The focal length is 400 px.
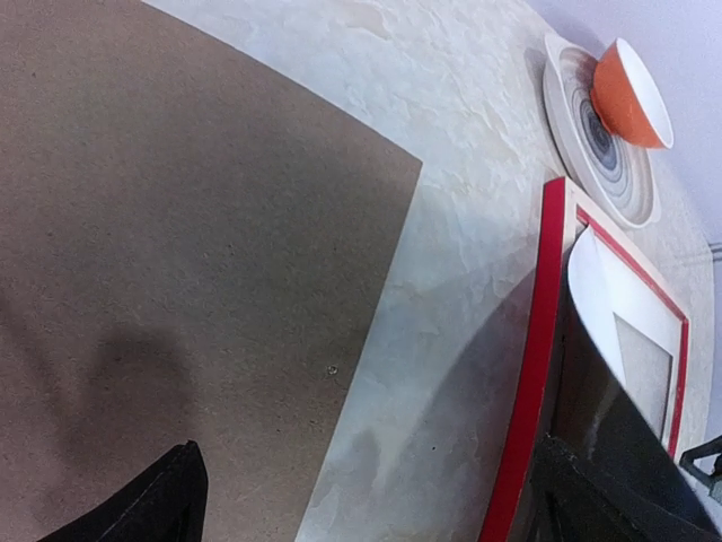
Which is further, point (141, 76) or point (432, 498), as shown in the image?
point (432, 498)

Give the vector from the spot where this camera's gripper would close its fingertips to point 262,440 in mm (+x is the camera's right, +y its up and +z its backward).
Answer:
(-41, -17, -52)

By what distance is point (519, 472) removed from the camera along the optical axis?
19.8 cm

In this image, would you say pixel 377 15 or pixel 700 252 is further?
pixel 700 252

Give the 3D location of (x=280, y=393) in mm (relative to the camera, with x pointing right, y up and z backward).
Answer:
(-33, -49, -153)

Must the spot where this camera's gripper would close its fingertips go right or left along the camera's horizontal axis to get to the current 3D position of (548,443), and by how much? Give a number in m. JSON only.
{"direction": "right", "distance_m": 0.046}

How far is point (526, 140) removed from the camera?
0.875 feet

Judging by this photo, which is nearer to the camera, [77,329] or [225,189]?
[77,329]

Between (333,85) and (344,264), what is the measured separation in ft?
0.311

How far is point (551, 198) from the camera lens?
25.9 cm

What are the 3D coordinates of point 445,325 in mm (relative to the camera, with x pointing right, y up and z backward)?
(43, -28, -203)

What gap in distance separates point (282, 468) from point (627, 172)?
408mm

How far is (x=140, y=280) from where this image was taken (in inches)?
5.21

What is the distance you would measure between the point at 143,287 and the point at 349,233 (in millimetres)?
90

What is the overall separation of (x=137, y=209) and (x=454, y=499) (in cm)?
21.0

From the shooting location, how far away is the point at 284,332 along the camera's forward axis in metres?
0.157

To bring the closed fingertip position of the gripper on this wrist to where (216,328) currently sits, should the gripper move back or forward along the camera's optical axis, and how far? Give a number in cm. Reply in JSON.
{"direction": "forward", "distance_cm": 5.0}

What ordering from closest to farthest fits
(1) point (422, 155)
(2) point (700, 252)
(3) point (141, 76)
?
(3) point (141, 76) → (1) point (422, 155) → (2) point (700, 252)

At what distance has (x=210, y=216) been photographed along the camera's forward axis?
14.9 cm

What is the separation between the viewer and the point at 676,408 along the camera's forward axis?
1.173ft

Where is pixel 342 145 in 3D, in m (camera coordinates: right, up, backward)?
(-0.009, 0.060, -0.183)

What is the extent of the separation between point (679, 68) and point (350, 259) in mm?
475

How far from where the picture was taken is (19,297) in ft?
0.353

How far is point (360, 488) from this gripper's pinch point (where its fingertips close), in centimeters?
8.7

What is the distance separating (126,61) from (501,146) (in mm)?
227

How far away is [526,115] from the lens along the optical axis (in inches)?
10.75

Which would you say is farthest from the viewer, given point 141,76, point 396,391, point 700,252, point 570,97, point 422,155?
point 700,252
